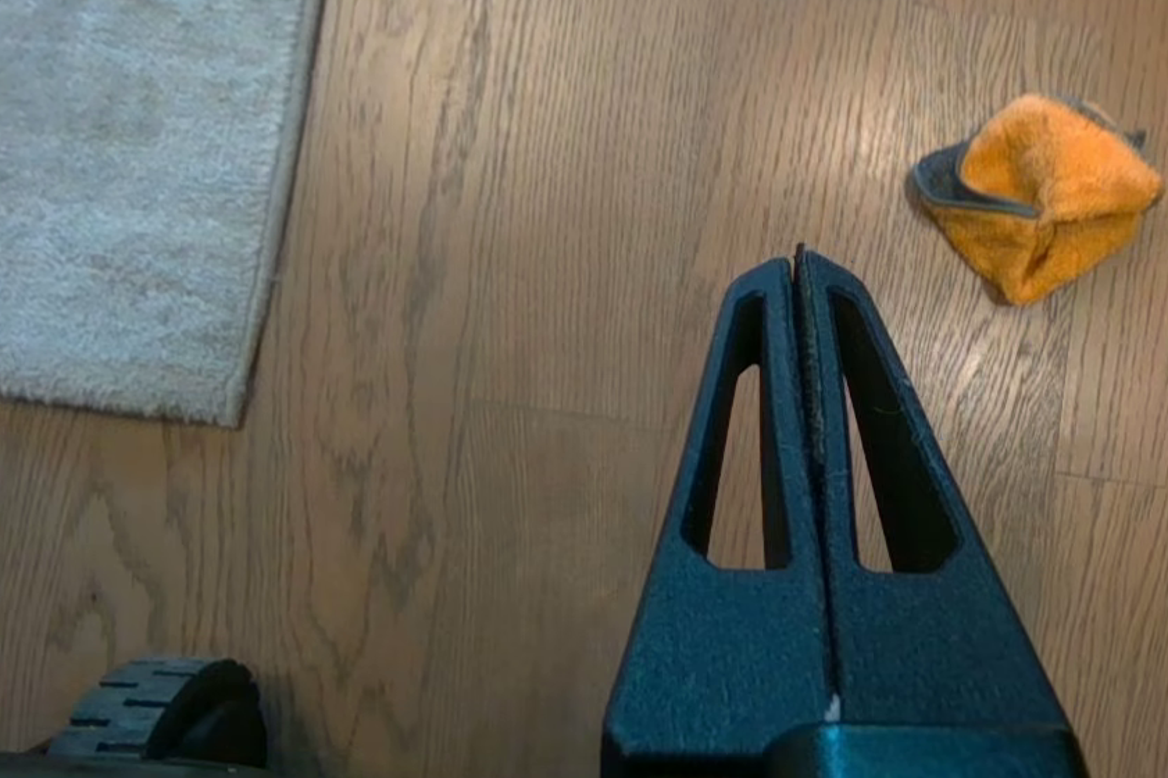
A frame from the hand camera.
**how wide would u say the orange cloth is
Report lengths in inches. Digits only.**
4.6

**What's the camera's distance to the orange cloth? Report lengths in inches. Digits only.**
20.2

